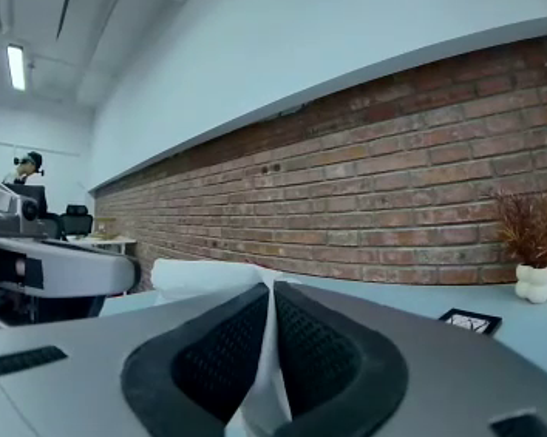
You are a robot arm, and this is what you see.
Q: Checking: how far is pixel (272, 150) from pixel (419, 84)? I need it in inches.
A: 25.2 in
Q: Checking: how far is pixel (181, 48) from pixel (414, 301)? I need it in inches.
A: 76.7 in
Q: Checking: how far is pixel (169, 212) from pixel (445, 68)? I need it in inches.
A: 70.0 in
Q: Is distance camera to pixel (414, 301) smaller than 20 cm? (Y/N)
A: N
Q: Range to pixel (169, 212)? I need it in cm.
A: 165.2 cm
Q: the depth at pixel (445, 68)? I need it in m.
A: 0.531 m
